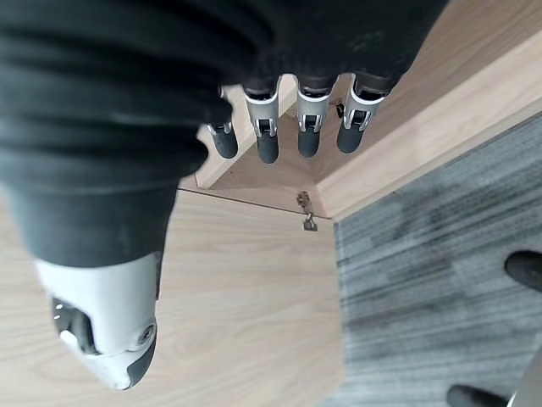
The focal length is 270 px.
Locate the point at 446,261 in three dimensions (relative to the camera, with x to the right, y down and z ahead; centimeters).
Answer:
(40.6, 9.7, 57.1)

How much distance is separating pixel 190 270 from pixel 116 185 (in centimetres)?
33.7

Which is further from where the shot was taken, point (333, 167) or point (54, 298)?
point (333, 167)

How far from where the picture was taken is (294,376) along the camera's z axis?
0.490 meters

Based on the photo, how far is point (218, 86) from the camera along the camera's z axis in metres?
0.060

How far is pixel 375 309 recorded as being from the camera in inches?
26.09

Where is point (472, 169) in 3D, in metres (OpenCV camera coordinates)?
(0.446, -0.096, 0.552)

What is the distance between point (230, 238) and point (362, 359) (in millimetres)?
511

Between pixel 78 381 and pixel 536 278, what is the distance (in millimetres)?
697

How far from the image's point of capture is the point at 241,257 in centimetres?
44.3

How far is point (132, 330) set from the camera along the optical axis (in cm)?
8.3

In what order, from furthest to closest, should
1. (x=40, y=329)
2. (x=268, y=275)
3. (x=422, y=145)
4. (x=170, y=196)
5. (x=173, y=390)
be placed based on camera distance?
(x=422, y=145), (x=268, y=275), (x=173, y=390), (x=40, y=329), (x=170, y=196)

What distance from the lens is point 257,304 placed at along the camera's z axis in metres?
0.451

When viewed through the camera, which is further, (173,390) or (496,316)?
(496,316)

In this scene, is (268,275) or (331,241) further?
(331,241)

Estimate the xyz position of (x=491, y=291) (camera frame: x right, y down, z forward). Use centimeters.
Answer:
(45.7, 14.6, 51.6)

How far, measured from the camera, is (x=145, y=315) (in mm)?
86

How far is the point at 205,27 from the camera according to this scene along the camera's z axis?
0.045m

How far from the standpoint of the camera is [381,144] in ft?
2.027

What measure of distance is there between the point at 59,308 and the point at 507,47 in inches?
28.14

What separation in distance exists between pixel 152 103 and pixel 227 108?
0.073 feet

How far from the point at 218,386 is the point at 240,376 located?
0.138 ft

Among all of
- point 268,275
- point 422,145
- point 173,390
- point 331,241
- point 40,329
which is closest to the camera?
point 40,329
